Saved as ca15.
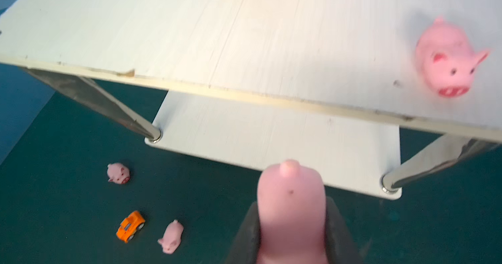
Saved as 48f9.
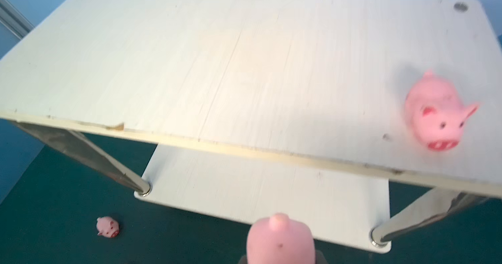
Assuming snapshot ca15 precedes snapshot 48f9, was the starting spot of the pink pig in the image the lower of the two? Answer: no
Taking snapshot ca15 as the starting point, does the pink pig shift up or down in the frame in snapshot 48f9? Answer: down
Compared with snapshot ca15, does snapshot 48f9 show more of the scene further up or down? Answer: up
